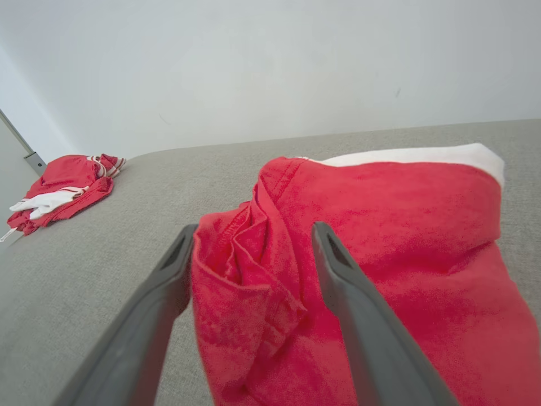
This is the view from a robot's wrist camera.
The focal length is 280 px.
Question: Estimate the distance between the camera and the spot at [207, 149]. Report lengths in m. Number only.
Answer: 0.478

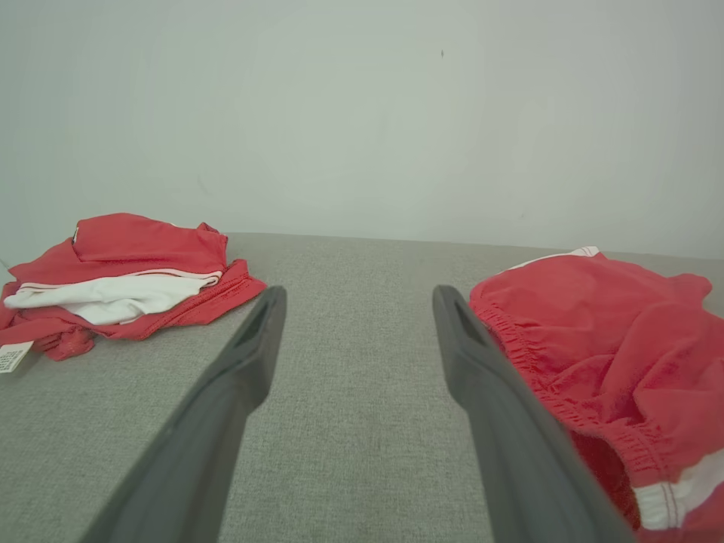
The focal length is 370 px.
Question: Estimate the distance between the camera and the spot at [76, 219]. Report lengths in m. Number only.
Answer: 0.700

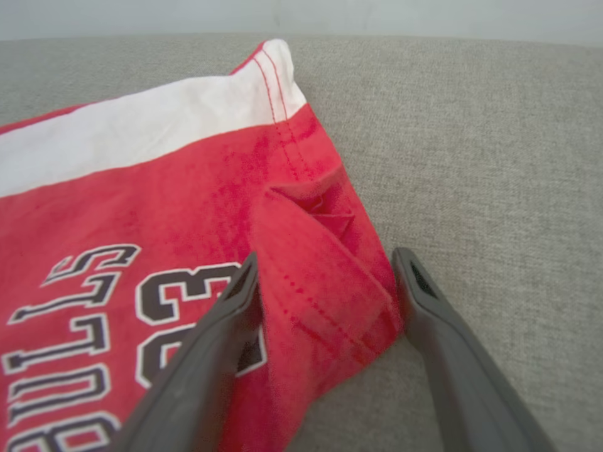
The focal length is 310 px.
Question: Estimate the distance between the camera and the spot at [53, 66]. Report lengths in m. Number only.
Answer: 0.242

